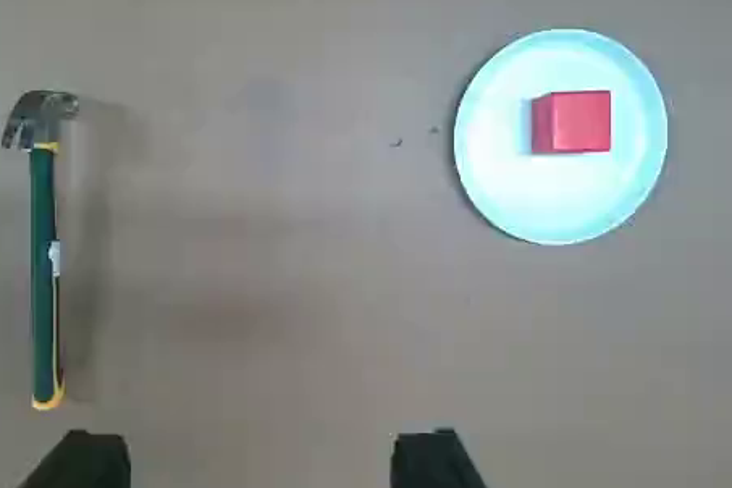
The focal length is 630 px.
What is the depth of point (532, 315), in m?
0.571
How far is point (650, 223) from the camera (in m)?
0.561
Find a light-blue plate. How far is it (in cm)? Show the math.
Position in the image: (569, 197)
Edges: (560, 29), (560, 243)
Size in pixels = 243 - 29 = 214 px
True size: about 18.3 cm
Distance from the camera = focal length * true size / size in pixels = 630 * 18.3 / 214 = 53.9 cm
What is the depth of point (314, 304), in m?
0.572
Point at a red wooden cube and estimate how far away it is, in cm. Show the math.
Position in the image: (569, 118)
Edges: (532, 122), (610, 122)
Size in pixels = 610 - 532 = 78 px
True size: about 6.1 cm
Distance from the camera = focal length * true size / size in pixels = 630 * 6.1 / 78 = 49.3 cm
